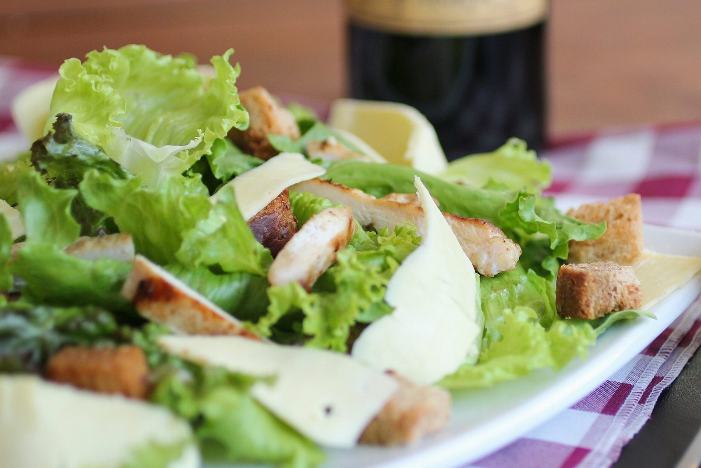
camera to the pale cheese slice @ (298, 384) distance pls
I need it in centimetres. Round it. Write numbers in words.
twenty-nine centimetres
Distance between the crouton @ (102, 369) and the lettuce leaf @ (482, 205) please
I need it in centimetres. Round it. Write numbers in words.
fifteen centimetres
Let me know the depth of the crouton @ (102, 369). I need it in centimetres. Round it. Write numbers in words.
twenty-eight centimetres
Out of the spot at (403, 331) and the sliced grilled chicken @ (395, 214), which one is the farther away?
the sliced grilled chicken @ (395, 214)
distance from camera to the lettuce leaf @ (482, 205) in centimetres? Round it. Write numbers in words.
thirty-nine centimetres
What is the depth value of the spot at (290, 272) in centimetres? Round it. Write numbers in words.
thirty-two centimetres
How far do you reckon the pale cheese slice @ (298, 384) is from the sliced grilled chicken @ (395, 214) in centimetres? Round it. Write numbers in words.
nine centimetres
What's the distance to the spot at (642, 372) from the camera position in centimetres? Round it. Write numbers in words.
thirty-six centimetres
